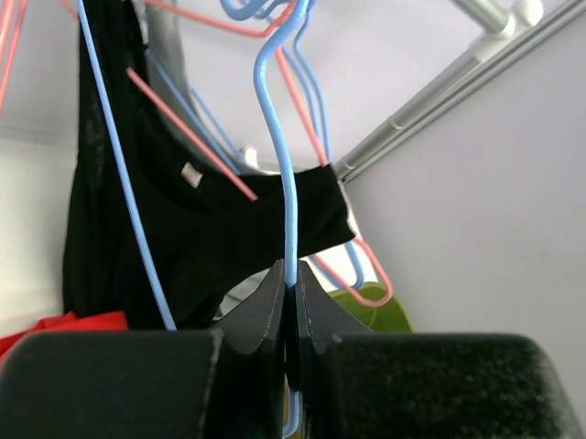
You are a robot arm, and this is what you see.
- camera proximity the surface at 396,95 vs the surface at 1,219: the surface at 1,219
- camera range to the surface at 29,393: 3.0 centimeters
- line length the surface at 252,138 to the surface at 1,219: 43.1 centimeters
